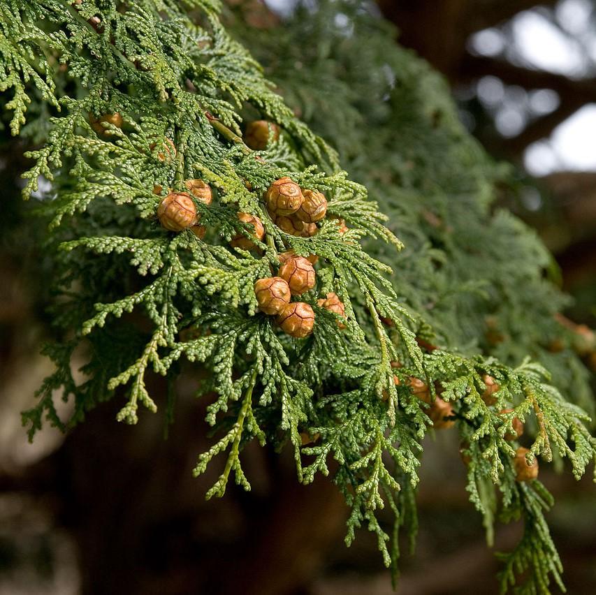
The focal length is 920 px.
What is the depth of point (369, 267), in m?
0.249
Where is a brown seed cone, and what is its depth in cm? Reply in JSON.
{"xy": [177, 211], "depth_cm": 23.1}
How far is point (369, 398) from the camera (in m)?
0.246
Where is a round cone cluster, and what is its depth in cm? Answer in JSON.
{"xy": [295, 207], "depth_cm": 24.1}
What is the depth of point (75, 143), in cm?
23.7
